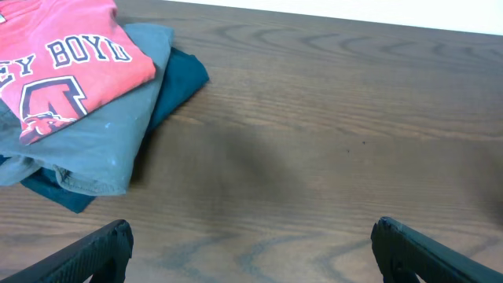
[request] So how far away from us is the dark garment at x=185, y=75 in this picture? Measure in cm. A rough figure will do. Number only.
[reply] 43
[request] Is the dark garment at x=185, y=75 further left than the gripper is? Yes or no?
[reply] yes
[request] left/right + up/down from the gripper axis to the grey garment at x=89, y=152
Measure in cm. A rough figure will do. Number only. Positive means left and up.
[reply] 19, -7
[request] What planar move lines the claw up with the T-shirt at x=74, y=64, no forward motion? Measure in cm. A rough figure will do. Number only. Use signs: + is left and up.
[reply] 21, 2
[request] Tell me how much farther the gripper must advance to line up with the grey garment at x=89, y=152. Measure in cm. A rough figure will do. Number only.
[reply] 19
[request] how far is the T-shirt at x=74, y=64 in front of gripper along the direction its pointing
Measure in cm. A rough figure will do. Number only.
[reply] 24
